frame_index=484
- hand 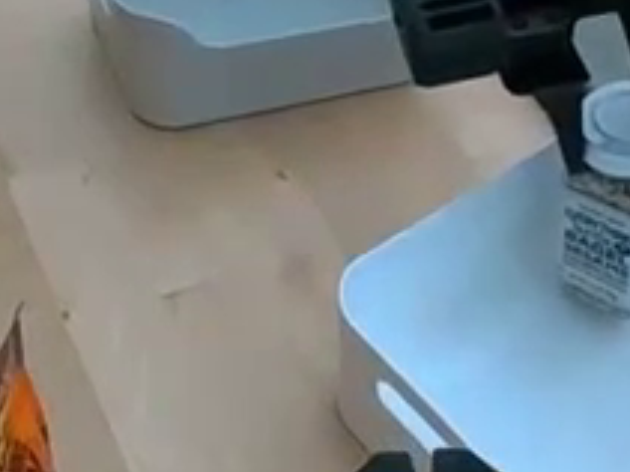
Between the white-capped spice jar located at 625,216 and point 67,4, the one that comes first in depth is the white-capped spice jar located at 625,216.
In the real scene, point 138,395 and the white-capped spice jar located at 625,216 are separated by 22.6 cm, point to point.
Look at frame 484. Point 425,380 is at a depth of 44.5 cm.
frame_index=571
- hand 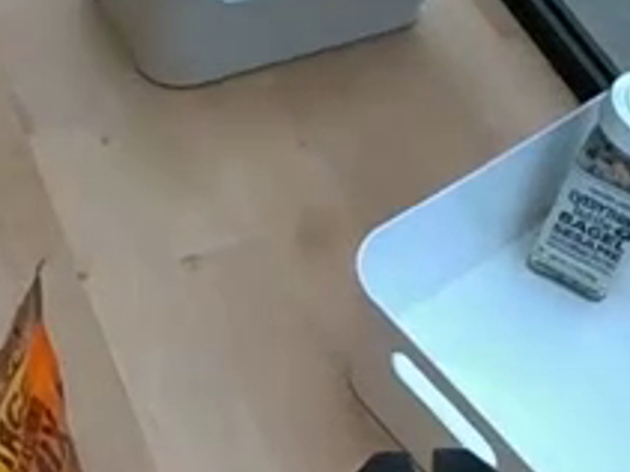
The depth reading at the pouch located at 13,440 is 32.0 cm.
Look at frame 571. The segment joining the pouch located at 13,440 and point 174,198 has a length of 19.0 cm.
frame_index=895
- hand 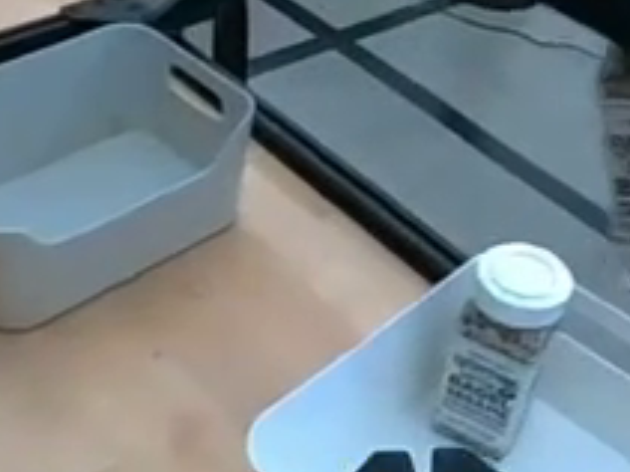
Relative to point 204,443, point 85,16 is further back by 28.1 cm.
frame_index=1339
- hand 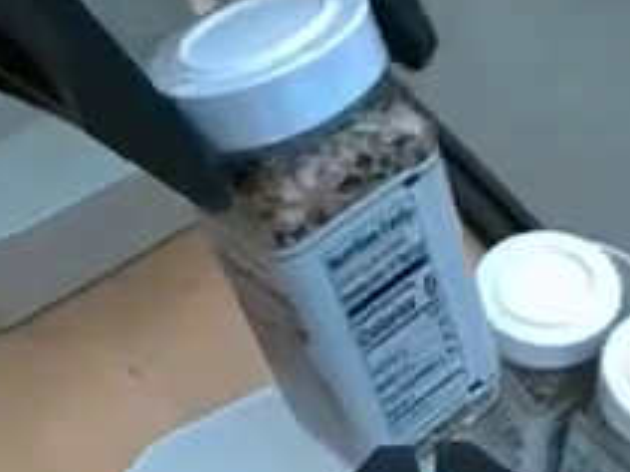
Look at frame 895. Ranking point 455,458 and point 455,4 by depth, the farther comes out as point 455,4.
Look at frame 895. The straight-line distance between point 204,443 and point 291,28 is 220.7 cm.
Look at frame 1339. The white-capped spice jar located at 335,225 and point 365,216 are 0.7 cm apart.
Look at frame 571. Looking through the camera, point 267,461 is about 40.5 cm away.
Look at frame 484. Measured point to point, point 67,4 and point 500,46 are 33.4 cm apart.
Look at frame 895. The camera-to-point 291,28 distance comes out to 260.3 cm.
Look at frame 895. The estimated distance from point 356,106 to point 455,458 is 227.0 cm.
